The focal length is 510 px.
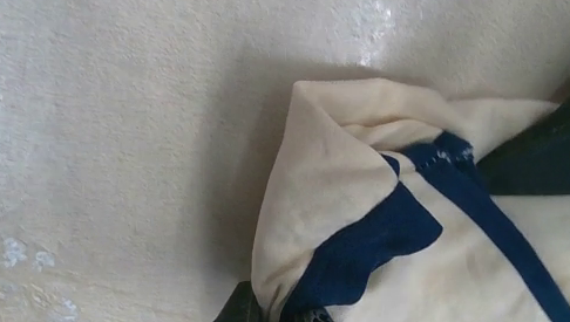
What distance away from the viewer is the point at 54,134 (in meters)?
0.13

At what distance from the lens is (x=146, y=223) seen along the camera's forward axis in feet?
0.48

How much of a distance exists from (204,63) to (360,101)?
1.70 inches

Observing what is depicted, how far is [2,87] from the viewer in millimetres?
123

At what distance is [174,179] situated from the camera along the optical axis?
14.3cm

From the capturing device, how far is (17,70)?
12.3 cm

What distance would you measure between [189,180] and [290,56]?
0.04 meters

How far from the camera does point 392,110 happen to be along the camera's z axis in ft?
0.47

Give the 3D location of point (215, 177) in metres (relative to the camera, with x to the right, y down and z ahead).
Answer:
(-0.020, 0.005, 0.145)

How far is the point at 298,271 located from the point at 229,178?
37mm

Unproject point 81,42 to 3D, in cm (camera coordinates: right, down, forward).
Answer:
(-4.9, -2.9, 12.3)

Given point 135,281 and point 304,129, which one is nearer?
point 304,129

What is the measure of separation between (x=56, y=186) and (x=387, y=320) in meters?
0.10

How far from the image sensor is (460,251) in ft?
0.52

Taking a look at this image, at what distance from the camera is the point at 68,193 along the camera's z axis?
0.14m

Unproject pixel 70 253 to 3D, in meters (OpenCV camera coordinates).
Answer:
(-0.061, 0.026, 0.145)

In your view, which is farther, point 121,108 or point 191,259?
point 191,259

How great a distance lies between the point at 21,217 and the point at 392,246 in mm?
101

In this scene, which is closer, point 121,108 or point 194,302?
point 121,108

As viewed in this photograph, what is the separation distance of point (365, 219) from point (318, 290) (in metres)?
0.02

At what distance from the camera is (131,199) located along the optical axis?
142mm
